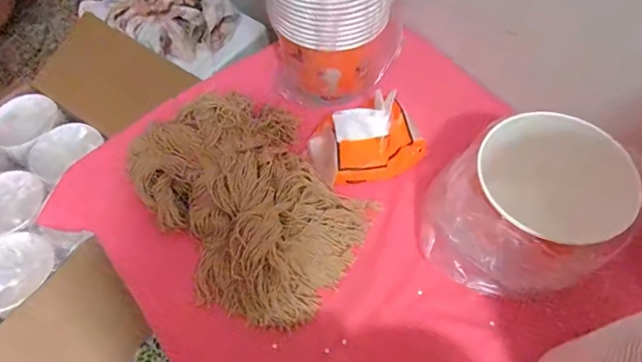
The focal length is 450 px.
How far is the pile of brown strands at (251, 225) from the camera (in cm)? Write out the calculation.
Edges: (147, 127), (317, 311)
Actual size ≈ 32.7 cm
Size in the image = √((317 − 147)² + (311 − 127)²) = 251 px
Distance from the camera = focal length × actual size ÷ size in the image = 450 × 32.7 ÷ 251 = 58.6 cm
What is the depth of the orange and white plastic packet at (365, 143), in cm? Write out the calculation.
Edges: (316, 171), (412, 121)
Actual size ≈ 14.6 cm
Size in the image = √((412 − 316)² + (171 − 121)²) = 108 px
Distance from the camera = focal length × actual size ÷ size in the image = 450 × 14.6 ÷ 108 = 60.8 cm
